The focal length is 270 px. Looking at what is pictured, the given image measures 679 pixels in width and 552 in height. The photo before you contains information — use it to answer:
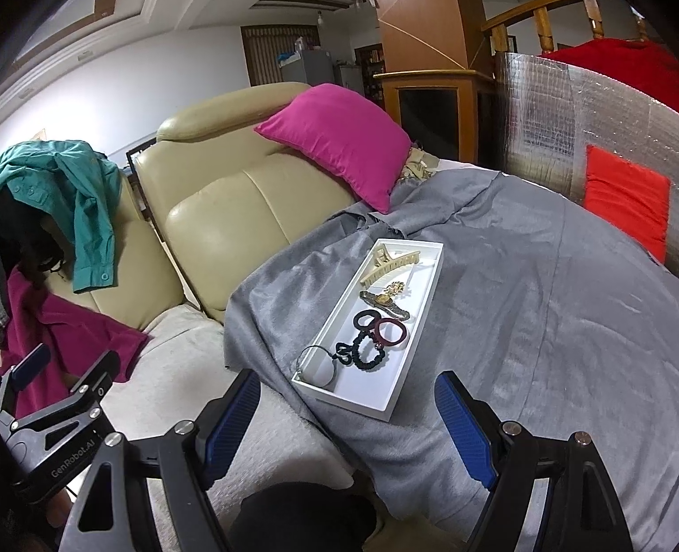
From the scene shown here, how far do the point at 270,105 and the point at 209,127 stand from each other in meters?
0.189

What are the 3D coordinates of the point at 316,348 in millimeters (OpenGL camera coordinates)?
(-34, -105, -388)

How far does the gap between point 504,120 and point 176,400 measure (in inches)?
54.75

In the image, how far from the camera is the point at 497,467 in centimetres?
5.8

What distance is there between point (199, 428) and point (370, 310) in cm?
38.8

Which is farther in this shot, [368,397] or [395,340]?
[395,340]

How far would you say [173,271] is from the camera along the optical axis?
2.099ft

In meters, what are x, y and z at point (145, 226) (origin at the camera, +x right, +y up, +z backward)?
(-0.538, 0.150, -0.611)

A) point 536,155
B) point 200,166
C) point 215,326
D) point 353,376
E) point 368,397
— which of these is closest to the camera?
point 368,397

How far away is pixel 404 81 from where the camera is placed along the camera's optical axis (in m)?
0.892

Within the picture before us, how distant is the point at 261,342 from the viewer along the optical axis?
0.451 m

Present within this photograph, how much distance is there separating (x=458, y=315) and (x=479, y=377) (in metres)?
0.118

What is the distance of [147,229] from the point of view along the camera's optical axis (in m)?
0.608

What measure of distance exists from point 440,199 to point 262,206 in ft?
1.523

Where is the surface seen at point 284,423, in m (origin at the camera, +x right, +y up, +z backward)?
(-0.082, -0.212, -0.351)

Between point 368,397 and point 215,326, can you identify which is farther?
point 215,326

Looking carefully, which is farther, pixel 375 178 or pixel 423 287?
pixel 375 178

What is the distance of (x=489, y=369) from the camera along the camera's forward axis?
32.0 cm

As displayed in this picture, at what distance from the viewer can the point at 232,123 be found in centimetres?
63.1

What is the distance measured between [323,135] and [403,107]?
63.5 centimetres

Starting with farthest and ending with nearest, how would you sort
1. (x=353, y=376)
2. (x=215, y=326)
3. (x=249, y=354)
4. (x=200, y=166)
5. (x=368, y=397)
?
(x=200, y=166) > (x=215, y=326) > (x=249, y=354) > (x=353, y=376) > (x=368, y=397)

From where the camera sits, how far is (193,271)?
57.2 cm

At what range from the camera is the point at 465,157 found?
92.8cm
